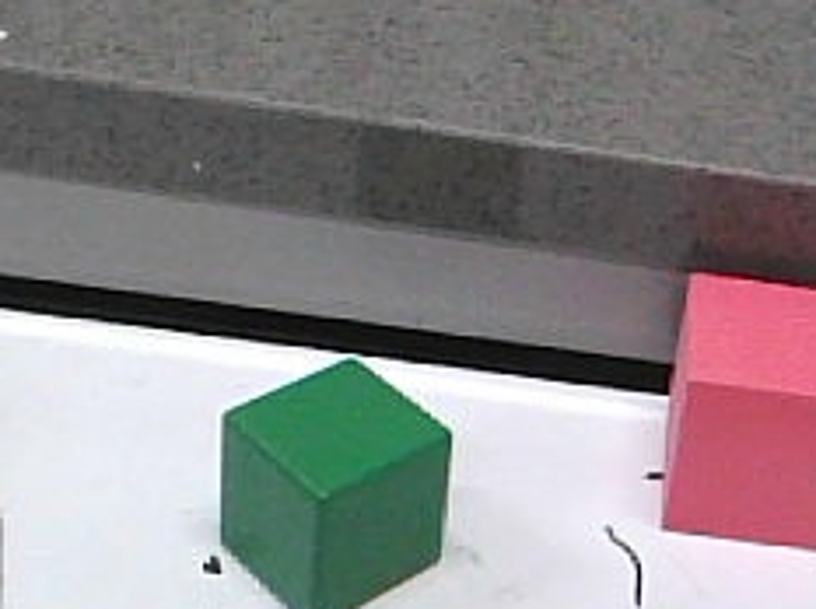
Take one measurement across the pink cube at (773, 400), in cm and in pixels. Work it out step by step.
True size ≈ 8.2 cm
Edge pixels: (755, 541), (789, 287)
Apparent size = √((789 − 755)² + (541 − 287)²) = 256 px
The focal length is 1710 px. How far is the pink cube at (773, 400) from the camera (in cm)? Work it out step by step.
Distance from the camera = focal length × true size ÷ apparent size = 1710 × 8.2 ÷ 256 = 54.8 cm
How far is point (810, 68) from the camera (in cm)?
64.3
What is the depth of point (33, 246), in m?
0.60
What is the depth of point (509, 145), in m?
0.57
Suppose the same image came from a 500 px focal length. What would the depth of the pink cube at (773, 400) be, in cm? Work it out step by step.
Distance from the camera = focal length × true size ÷ apparent size = 500 × 8.2 ÷ 256 = 16.0 cm
